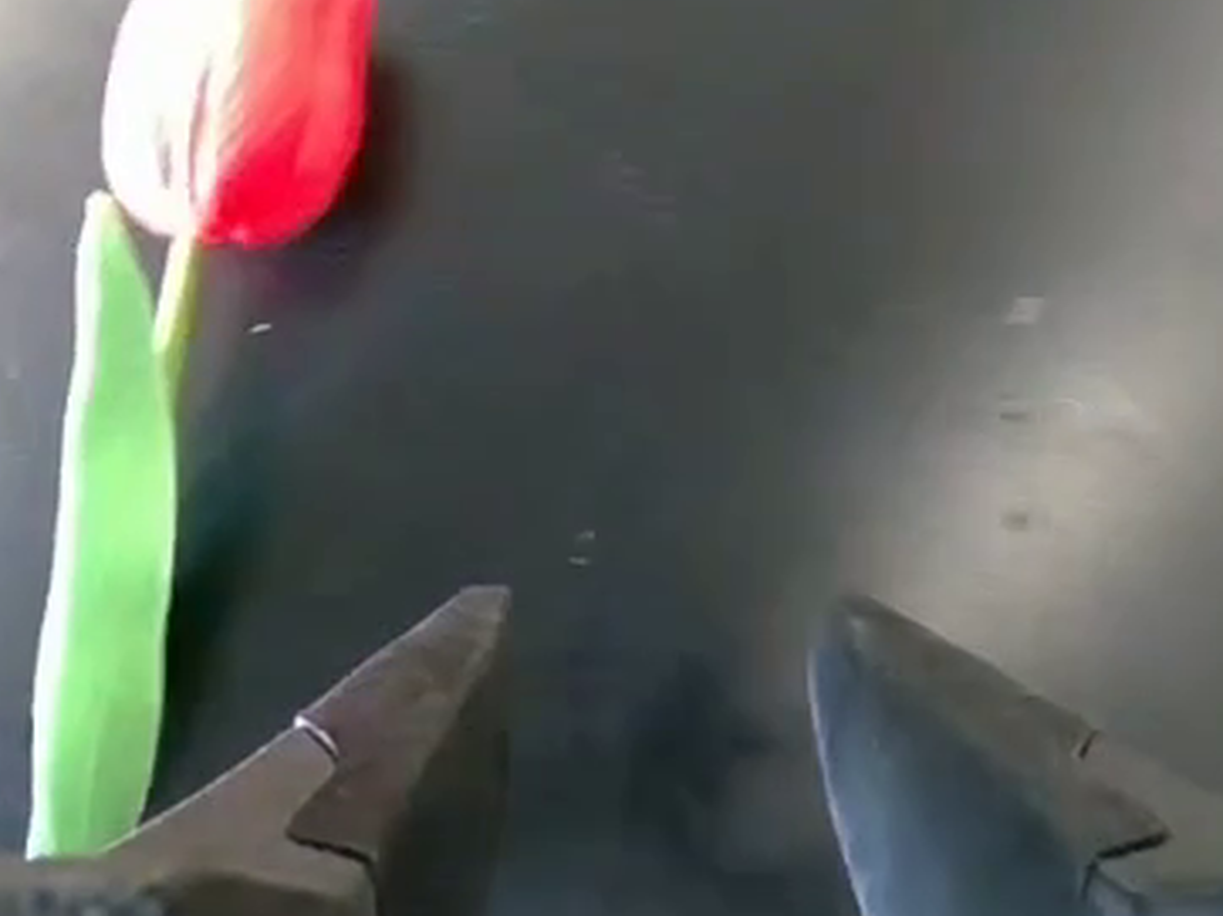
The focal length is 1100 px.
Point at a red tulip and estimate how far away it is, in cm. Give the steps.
Position in the image: (234, 109)
Opposite edges: (116, 54), (363, 89)
Size in pixels = √((363 − 116)² + (89 − 54)²) = 249 px
Physical size ≈ 3.3 cm
Depth = focal length × physical size / size in pixels = 1100 × 3.3 / 249 = 14.6 cm
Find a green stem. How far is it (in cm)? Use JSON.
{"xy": [187, 258], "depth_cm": 15.6}
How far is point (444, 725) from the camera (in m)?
0.07
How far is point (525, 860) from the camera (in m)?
0.15
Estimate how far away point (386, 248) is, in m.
0.17
